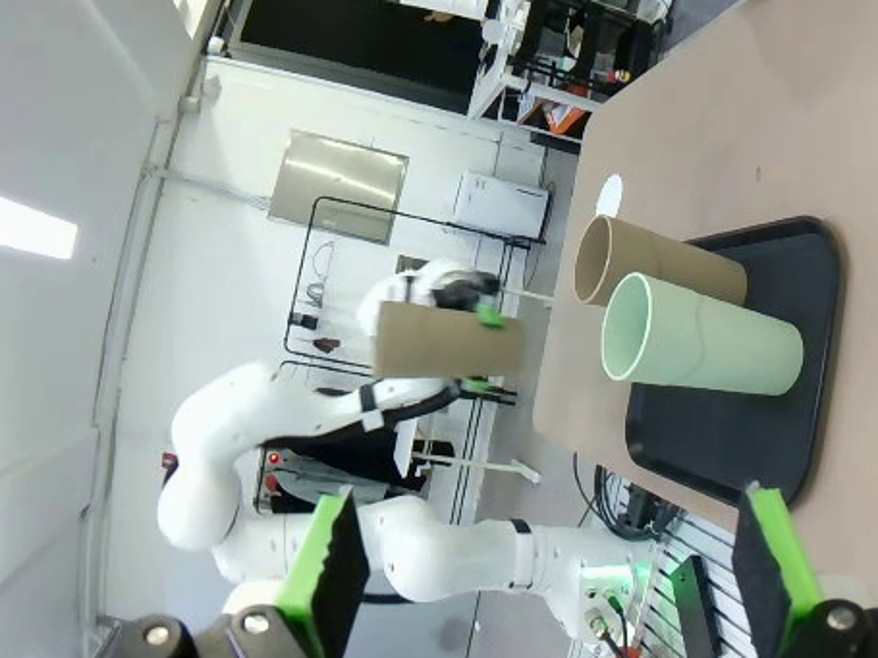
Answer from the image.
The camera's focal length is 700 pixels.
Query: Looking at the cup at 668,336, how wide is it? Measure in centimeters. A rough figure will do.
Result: 7
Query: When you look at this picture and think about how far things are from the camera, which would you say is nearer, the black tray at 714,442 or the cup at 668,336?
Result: cup
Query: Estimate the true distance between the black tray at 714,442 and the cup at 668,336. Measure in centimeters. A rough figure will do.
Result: 21
